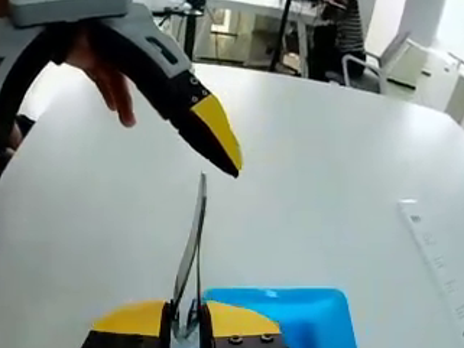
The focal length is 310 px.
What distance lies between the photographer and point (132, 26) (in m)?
0.170

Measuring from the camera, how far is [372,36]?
12.287 ft

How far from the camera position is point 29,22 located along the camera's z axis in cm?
13.1

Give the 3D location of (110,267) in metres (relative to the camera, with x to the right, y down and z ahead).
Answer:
(-0.114, 0.092, 0.267)

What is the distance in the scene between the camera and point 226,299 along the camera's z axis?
220mm

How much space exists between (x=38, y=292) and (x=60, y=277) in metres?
0.026

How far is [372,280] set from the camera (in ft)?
1.034

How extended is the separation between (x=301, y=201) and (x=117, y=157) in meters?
0.252

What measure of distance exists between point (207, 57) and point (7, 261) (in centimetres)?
294.4

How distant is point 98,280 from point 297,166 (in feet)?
1.047

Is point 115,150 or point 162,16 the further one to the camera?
point 162,16

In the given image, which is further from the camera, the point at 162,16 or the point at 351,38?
the point at 351,38

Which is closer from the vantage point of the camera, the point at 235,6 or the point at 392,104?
the point at 392,104

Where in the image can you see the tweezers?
(194,247)

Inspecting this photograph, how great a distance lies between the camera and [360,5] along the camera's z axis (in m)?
3.586

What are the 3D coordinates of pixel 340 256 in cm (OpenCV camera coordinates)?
(13.0, 9.7, 33.7)

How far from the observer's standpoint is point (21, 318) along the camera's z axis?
199 mm

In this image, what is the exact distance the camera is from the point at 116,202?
330mm
